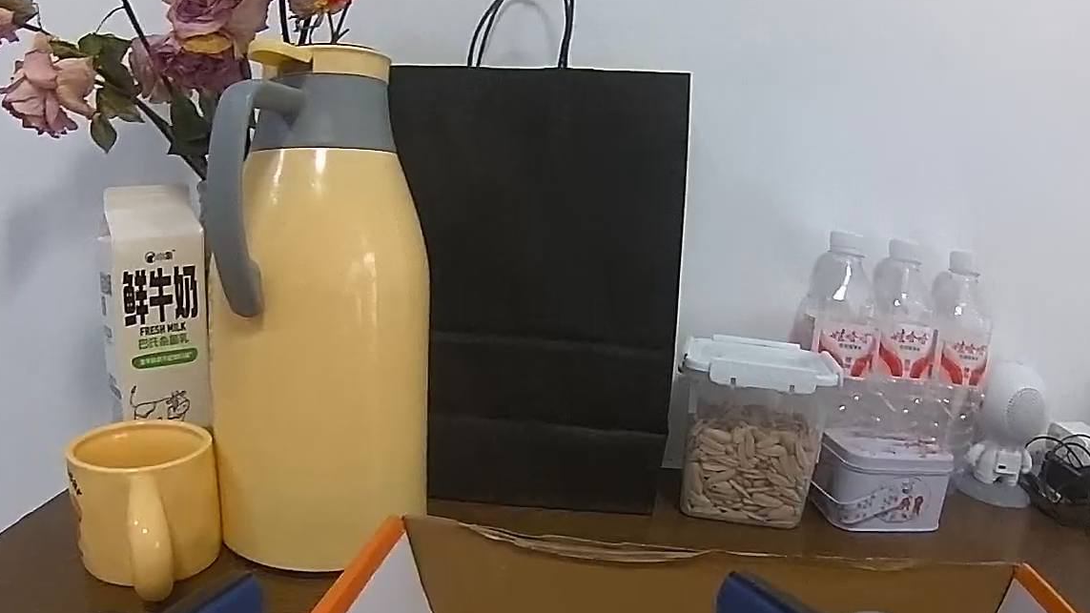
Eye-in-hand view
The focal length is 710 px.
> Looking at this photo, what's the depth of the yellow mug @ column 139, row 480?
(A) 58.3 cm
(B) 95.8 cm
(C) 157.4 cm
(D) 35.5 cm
D
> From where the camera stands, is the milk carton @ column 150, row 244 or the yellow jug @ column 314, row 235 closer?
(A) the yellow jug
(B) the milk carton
A
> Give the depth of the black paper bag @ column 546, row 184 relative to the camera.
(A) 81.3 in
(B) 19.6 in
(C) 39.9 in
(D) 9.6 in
B
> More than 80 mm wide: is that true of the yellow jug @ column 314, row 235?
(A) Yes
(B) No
A
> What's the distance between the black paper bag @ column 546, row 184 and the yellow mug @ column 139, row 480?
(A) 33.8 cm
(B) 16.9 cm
A
